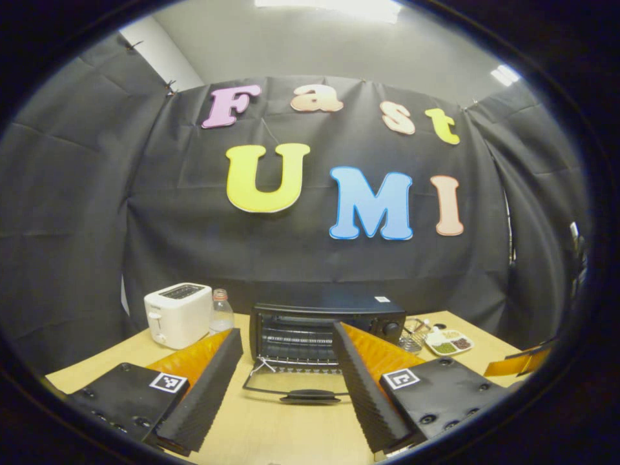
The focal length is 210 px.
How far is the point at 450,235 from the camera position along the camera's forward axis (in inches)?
32.72

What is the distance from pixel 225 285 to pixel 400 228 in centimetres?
77.2

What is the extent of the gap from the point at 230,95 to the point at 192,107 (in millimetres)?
231

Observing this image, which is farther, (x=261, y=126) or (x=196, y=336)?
(x=261, y=126)

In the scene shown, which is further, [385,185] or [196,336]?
[385,185]

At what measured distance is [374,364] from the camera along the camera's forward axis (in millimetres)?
84

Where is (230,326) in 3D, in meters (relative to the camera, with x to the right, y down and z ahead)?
(-0.183, 0.258, 0.422)

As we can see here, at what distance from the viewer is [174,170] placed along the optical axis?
0.77m

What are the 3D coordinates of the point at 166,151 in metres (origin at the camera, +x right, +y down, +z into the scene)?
(-0.691, -0.472, 0.771)

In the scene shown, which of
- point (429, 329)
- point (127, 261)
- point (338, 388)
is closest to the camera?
point (338, 388)

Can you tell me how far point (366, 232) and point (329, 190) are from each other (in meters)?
0.24

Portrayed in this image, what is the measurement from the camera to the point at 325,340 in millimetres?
523

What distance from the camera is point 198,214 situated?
2.505ft

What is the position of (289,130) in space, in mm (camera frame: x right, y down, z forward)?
(-77, -523, 829)

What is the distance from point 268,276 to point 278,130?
727 millimetres

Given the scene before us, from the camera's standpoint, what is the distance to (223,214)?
773 millimetres

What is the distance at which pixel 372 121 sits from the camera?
33.84 inches

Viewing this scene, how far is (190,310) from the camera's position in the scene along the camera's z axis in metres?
0.47

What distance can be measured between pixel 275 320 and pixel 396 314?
38.1 cm

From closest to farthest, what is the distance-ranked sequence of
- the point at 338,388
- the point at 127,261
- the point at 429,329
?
the point at 338,388, the point at 429,329, the point at 127,261

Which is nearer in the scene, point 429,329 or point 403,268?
point 429,329

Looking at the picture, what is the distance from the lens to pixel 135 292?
70.4 cm

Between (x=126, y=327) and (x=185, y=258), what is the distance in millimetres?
553
